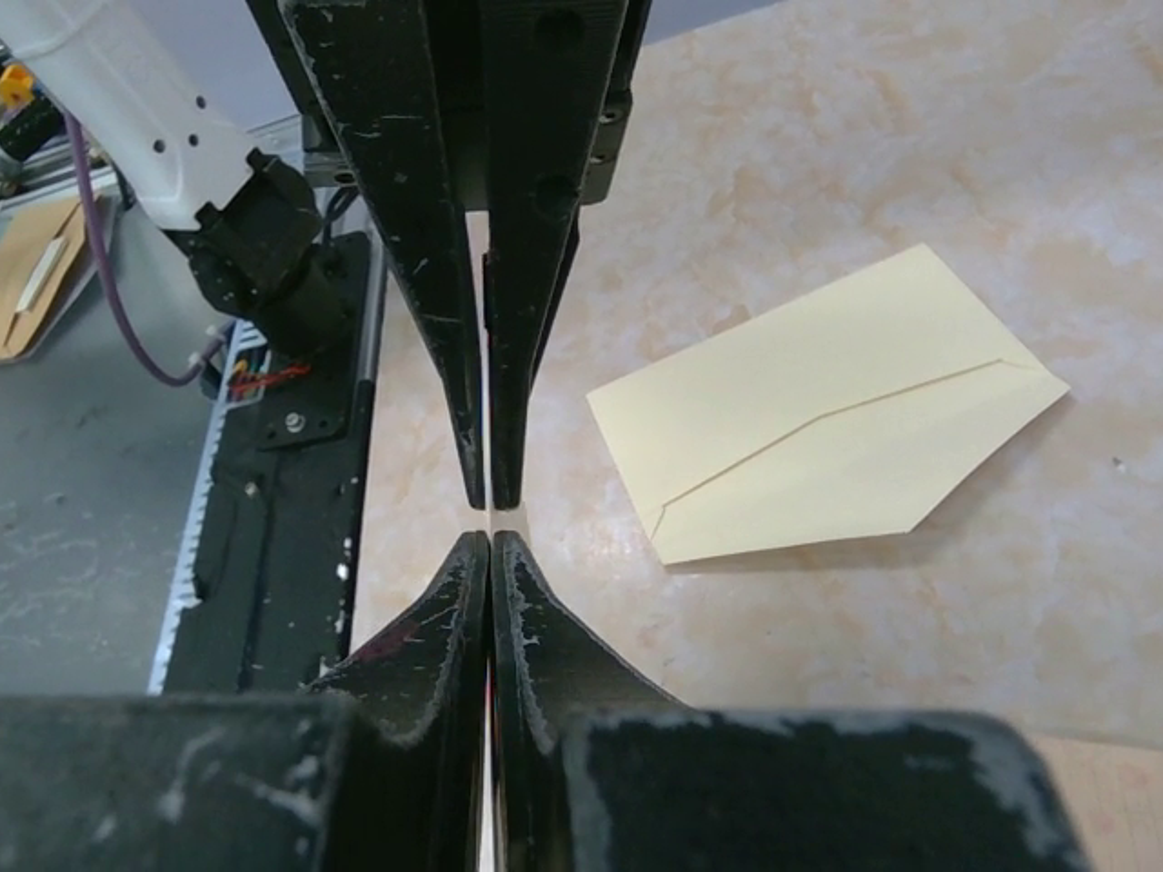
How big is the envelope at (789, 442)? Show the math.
Physical span ≈ 21.9 cm
Endpoints: (638, 511), (1017, 340)
Span in the image = √((1017 − 638)² + (511 − 340)²) = 416 px
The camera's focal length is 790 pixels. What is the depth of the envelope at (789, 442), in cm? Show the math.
Depth = focal length × physical span ÷ span in the image = 790 × 21.9 ÷ 416 = 41.6 cm
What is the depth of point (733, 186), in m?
0.538
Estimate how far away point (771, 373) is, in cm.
45.0
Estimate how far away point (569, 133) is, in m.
0.136
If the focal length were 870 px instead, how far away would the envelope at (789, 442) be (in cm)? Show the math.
Depth = focal length × physical span ÷ span in the image = 870 × 21.9 ÷ 416 = 45.8 cm
